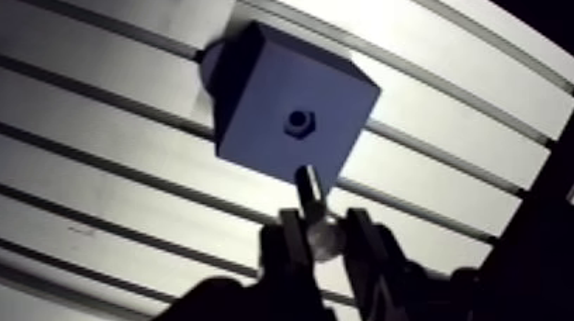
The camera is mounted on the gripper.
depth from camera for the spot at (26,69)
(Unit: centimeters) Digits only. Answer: 34.7
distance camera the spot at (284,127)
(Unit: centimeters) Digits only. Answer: 31.6
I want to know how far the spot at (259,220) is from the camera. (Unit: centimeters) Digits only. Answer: 42.0
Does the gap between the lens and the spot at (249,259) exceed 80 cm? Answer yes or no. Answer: no
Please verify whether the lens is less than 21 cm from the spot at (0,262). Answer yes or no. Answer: no
